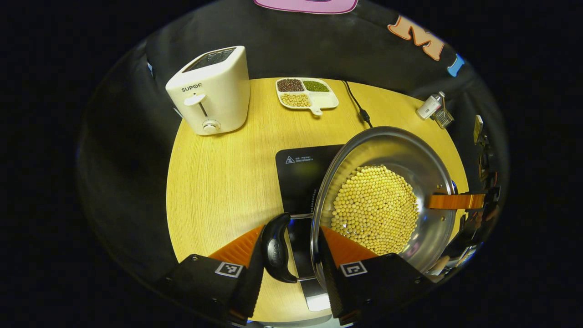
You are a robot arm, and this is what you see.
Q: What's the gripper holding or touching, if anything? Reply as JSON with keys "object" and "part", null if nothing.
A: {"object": "pan", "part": "black handle"}
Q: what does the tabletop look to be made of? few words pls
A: Light wood or wood-look laminate
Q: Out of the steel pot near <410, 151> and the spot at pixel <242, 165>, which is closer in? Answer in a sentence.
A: The steel pot near <410, 151> is nearer the lens.
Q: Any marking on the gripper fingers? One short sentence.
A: Each finger has a black-and-white square fiducial-style marker on it.
